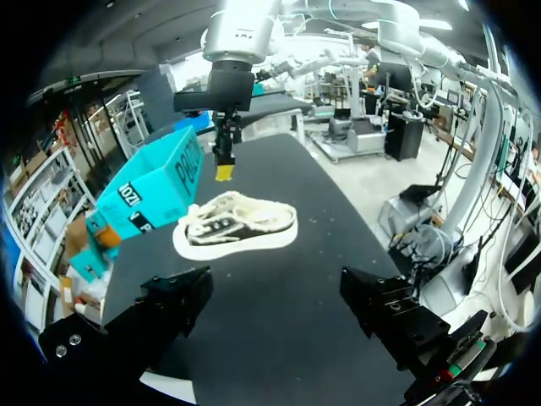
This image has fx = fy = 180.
Give me the width of the shoe, please. [inches] Answer: approximately 5 inches
Now determine: the shoe or the shoebox seen at (150, 192), which is farther from the camera? Answer: the shoebox
